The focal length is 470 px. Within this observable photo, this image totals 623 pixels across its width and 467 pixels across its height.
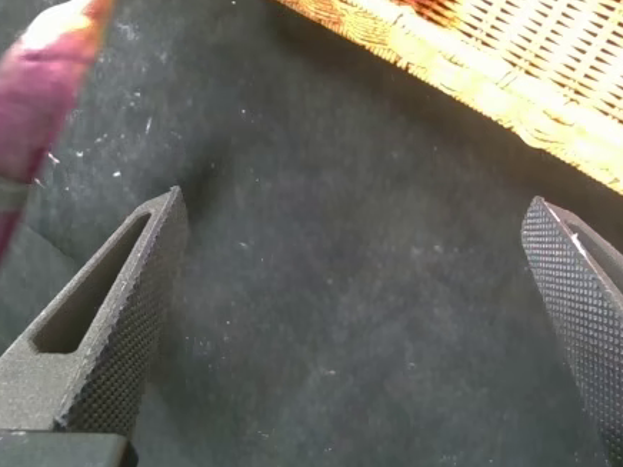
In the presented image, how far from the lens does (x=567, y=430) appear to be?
9.63 inches

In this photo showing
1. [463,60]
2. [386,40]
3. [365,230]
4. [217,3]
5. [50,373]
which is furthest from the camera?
[217,3]

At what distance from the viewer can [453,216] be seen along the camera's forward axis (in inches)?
10.38

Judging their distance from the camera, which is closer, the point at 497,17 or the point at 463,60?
the point at 463,60

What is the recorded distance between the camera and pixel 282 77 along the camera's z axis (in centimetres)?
29.4

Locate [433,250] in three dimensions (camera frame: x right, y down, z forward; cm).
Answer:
(7.0, 1.0, 26.6)

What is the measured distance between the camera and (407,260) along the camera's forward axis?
0.270 meters

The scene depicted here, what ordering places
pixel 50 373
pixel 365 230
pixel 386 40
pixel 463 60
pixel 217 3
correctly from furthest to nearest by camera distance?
1. pixel 217 3
2. pixel 365 230
3. pixel 386 40
4. pixel 463 60
5. pixel 50 373

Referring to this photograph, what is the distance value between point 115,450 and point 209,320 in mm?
237

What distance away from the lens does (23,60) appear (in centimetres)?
20.9

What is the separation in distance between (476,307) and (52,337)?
0.223 m

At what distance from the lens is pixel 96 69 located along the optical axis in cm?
33.1

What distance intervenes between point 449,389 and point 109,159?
0.268 m

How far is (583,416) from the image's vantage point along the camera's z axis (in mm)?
244

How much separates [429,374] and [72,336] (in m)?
0.217

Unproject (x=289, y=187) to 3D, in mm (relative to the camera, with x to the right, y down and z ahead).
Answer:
(-14, -28, 290)

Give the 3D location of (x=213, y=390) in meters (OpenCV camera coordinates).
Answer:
(-0.063, 0.102, 0.300)

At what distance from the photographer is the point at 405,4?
0.889 feet

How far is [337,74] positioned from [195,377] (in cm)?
21.4

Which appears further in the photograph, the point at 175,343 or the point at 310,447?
the point at 175,343

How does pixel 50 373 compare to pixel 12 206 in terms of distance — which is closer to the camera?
pixel 50 373

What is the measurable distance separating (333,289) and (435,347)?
0.222 ft

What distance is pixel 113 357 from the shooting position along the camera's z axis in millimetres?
91
